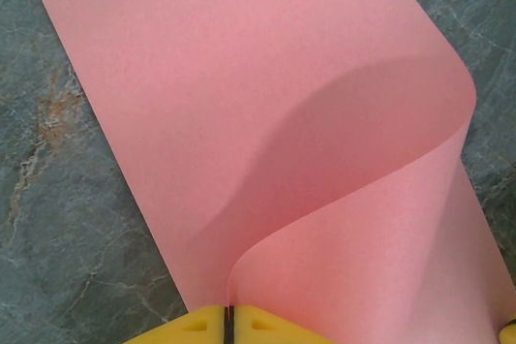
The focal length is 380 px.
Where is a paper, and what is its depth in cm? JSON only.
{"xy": [283, 103], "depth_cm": 10.5}
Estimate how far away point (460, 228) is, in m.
0.115
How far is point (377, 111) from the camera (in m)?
0.110
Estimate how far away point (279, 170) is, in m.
0.105
